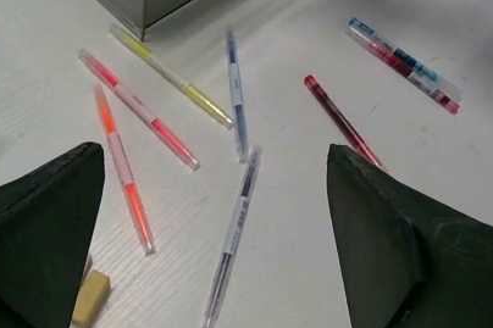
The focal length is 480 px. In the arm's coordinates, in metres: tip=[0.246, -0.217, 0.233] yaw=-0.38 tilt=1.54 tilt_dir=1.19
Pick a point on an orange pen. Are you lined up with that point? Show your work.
Orange pen: pixel (115, 145)
Going straight down, the gripper lands at: (152, 324)
Gap right in the image ≈ -0.046 m
Gap up in the image ≈ 0.131 m
Image right, in the arm's axes = (cos(yaw), sin(yaw)) = (cos(-0.38), sin(-0.38)) = (0.929, -0.371)
Image up, in the arm's axes = (-sin(yaw), cos(yaw)) = (0.371, 0.929)
Move = gap right × image right + gap up × image up = -0.046 × (0.929, -0.371) + 0.131 × (0.371, 0.929) = (0.006, 0.139) m
New position = tip + move = (0.246, -0.217) + (0.006, 0.139) = (0.252, -0.078) m
Length of the move = √(0.006² + 0.139²) = 0.139 m
Lined up (within 0.02 m)? 0.139 ≥ 0.02, so no
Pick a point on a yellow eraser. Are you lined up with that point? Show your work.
Yellow eraser: pixel (94, 292)
Going straight down, the gripper lands at: (152, 324)
Gap right in the image ≈ -0.041 m
Gap up in the image ≈ 0.013 m
Image right, in the arm's axes = (cos(yaw), sin(yaw)) = (cos(-0.38), sin(-0.38)) = (0.929, -0.371)
Image up, in the arm's axes = (-sin(yaw), cos(yaw)) = (0.371, 0.929)
Move = gap right × image right + gap up × image up = -0.041 × (0.929, -0.371) + 0.013 × (0.371, 0.929) = (-0.033, 0.027) m
New position = tip + move = (0.246, -0.217) + (-0.033, 0.027) = (0.213, -0.190) m
Length of the move = √((-0.033)² + 0.027²) = 0.043 m
Lined up (within 0.02 m)? 0.043 ≥ 0.02, so no
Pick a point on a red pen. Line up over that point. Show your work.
Red pen: pixel (310, 83)
Going straight down, the gripper lands at: (152, 324)
Gap right in the image ≈ 0.128 m
Gap up in the image ≈ 0.224 m
Image right, in the arm's axes = (cos(yaw), sin(yaw)) = (cos(-0.38), sin(-0.38)) = (0.929, -0.371)
Image up, in the arm's axes = (-sin(yaw), cos(yaw)) = (0.371, 0.929)
Move = gap right × image right + gap up × image up = 0.128 × (0.929, -0.371) + 0.224 × (0.371, 0.929) = (0.202, 0.161) m
New position = tip + move = (0.246, -0.217) + (0.202, 0.161) = (0.448, -0.056) m
Length of the move = √(0.202² + 0.161²) = 0.258 m
Lined up before moving (within 0.02 m)? 0.258 ≥ 0.02, so no
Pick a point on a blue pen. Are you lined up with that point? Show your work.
Blue pen: pixel (234, 83)
Going straight down, the gripper lands at: (152, 324)
Gap right in the image ≈ 0.053 m
Gap up in the image ≈ 0.214 m
Image right, in the arm's axes = (cos(yaw), sin(yaw)) = (cos(-0.38), sin(-0.38)) = (0.929, -0.371)
Image up, in the arm's axes = (-sin(yaw), cos(yaw)) = (0.371, 0.929)
Move = gap right × image right + gap up × image up = 0.053 × (0.929, -0.371) + 0.214 × (0.371, 0.929) = (0.129, 0.179) m
New position = tip + move = (0.246, -0.217) + (0.129, 0.179) = (0.375, -0.038) m
Length of the move = √(0.129² + 0.179²) = 0.221 m
Lined up (within 0.02 m)? 0.221 ≥ 0.02, so no
